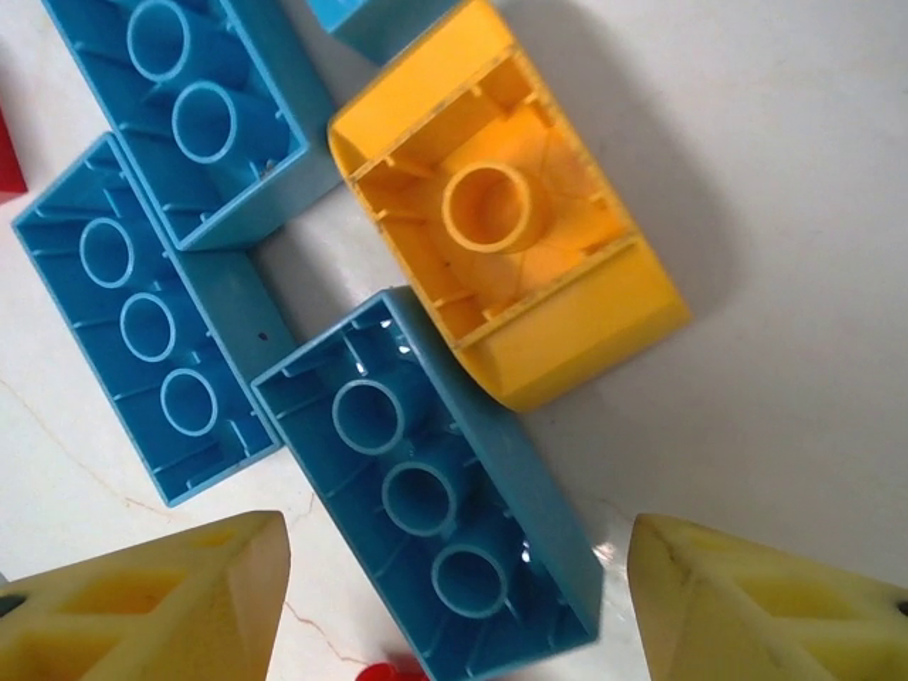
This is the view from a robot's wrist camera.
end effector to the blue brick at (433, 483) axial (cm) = 0.8
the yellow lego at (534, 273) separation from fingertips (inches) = 1.9
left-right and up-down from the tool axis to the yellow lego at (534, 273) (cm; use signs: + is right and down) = [1.3, -4.0]
